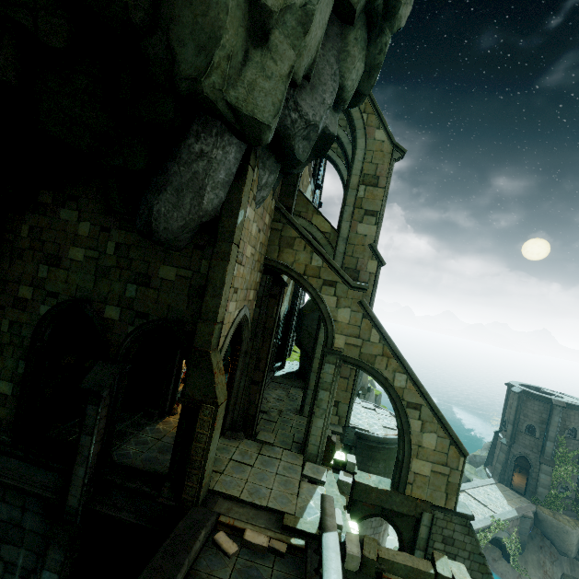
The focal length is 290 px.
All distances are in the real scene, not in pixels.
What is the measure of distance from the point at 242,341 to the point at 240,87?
8857 mm

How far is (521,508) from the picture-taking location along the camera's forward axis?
26.0 metres

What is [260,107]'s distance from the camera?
7.65 metres

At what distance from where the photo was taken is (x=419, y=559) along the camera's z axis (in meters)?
8.17

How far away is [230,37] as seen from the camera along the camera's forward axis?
6.90 m

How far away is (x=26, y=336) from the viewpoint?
9.69m

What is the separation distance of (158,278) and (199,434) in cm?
484

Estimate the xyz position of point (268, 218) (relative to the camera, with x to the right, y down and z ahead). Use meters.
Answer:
(-0.87, -2.89, 12.06)

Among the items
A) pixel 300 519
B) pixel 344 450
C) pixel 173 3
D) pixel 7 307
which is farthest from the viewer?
pixel 344 450

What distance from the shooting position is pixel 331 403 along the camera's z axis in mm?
12285

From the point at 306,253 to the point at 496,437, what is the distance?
3560 centimetres

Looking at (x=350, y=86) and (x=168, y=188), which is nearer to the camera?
(x=168, y=188)

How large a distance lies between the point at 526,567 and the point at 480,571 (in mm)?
22451

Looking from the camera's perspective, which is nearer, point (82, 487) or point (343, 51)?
point (82, 487)

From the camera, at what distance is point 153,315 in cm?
914

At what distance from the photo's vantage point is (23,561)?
9.35 metres

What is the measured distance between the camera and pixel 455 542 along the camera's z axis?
1145cm

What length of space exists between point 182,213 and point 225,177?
63.5 inches

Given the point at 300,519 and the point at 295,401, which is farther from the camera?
the point at 295,401

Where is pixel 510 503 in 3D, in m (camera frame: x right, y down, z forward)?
(19.92, 19.37, 26.61)

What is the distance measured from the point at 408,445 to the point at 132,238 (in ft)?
41.9

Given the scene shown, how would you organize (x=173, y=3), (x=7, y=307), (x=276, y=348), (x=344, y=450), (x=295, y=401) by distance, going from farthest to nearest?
(x=276, y=348) → (x=295, y=401) → (x=344, y=450) → (x=7, y=307) → (x=173, y=3)

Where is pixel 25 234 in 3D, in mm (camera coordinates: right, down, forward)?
(-8843, -1839, 9822)
